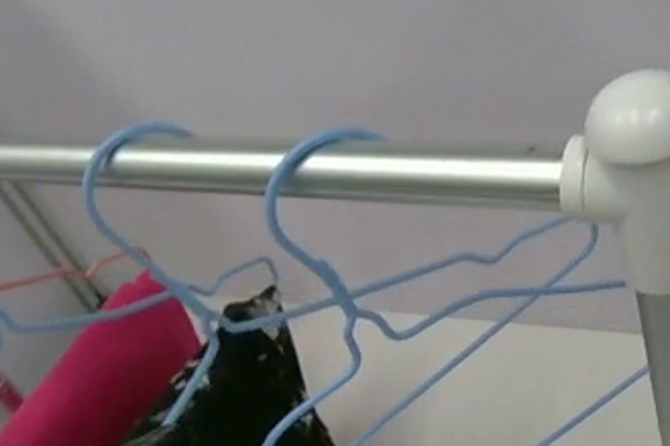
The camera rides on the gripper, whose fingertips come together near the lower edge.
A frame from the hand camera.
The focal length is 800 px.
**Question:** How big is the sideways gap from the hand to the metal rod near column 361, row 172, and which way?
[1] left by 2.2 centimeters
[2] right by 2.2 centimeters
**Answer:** [1]

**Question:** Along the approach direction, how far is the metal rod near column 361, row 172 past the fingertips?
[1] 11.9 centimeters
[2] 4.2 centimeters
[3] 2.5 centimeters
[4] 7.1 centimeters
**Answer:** [1]

